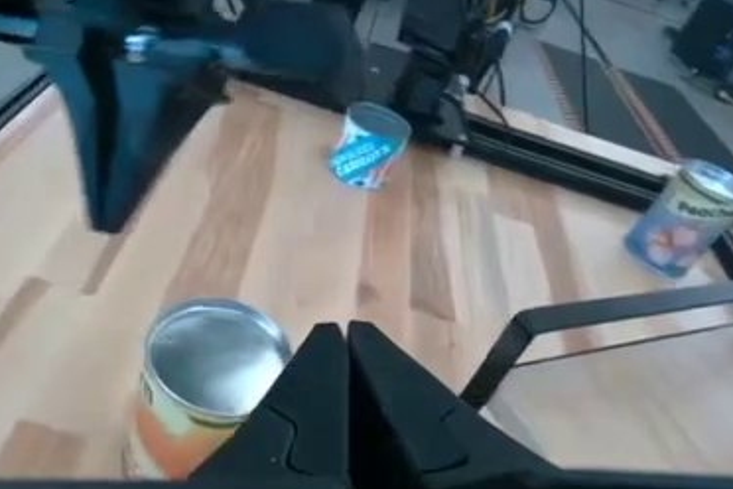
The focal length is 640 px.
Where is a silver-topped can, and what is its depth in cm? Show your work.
Pixel: (706, 198)
Edge pixels: (651, 267), (726, 170)
Span in the image = √((726 - 651)² + (267 - 170)²) = 123 px
Actual span ≈ 11.7 cm
Depth = focal length · actual span / span in the image = 640 · 11.7 / 123 = 60.9 cm
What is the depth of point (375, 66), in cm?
80.4
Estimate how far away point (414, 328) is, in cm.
48.9
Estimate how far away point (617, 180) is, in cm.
77.5
